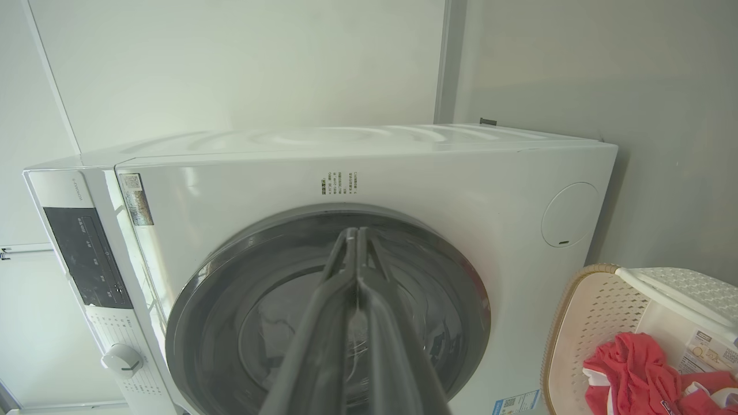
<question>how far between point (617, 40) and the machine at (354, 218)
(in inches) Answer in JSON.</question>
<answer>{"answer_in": 19.6}</answer>
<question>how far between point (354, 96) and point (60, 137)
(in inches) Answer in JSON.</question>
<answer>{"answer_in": 34.3}</answer>
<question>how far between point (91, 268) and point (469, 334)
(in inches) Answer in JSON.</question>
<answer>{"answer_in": 23.0}</answer>
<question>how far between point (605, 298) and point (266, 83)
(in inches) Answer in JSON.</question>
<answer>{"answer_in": 36.8}</answer>
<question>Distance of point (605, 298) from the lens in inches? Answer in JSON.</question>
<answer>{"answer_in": 15.1}</answer>
